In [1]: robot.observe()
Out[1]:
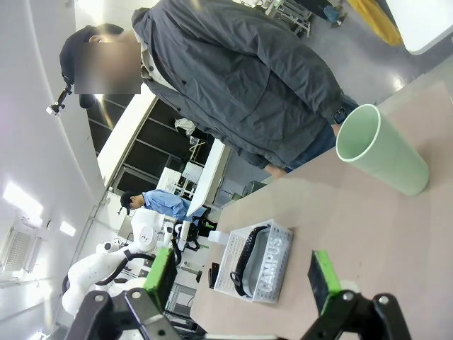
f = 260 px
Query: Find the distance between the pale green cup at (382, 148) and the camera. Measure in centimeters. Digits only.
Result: 28.8
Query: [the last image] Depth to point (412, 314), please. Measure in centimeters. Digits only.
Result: 25.9
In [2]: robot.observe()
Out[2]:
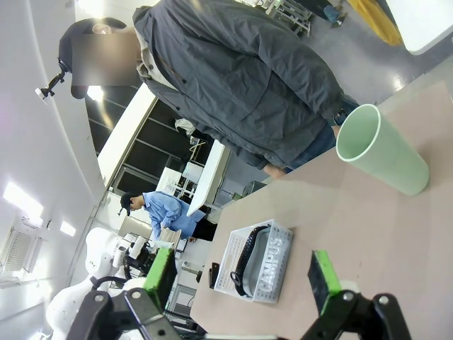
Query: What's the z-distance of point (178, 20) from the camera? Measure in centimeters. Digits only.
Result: 58.9
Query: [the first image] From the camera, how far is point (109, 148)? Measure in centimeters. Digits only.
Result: 517.2
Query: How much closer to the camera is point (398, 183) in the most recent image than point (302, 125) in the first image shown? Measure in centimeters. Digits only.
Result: 39.8
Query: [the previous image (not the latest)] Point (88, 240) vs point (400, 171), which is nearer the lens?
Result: point (400, 171)
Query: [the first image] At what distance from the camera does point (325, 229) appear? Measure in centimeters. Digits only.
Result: 59.3
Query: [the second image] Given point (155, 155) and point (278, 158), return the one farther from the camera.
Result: point (155, 155)
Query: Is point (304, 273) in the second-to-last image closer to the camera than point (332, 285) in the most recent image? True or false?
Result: False
